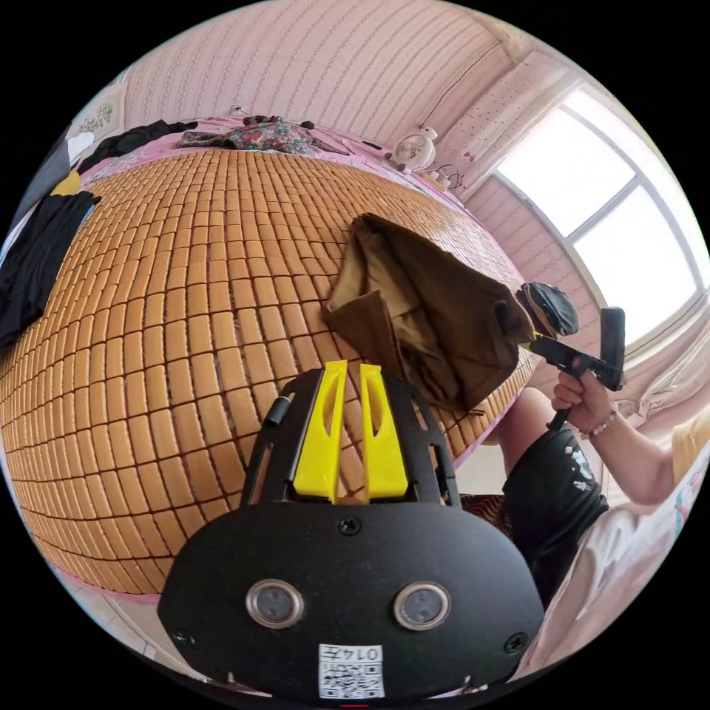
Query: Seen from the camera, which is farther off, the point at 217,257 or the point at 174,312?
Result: the point at 217,257
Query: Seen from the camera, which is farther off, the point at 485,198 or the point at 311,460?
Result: the point at 485,198
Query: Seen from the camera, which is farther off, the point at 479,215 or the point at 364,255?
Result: the point at 479,215
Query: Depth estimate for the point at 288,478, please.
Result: about 0.062 metres
